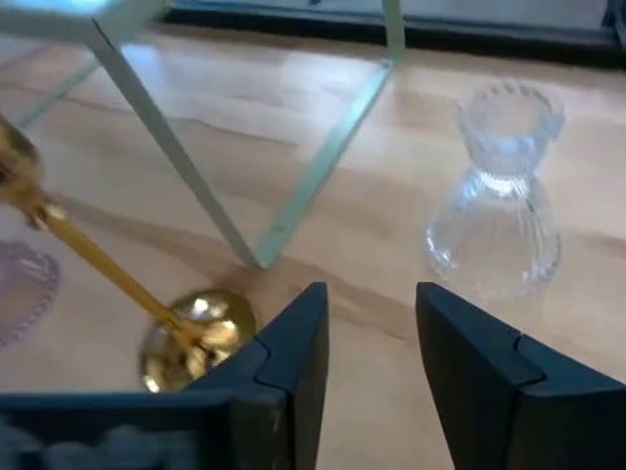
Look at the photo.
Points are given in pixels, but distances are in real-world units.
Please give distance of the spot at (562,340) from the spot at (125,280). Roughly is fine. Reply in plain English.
19 centimetres or so.
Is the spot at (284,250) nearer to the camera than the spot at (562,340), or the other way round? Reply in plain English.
The spot at (562,340) is in front.
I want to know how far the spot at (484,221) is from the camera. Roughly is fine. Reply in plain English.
The spot at (484,221) sits about 23 centimetres away.
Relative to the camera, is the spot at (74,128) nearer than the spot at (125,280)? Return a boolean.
false
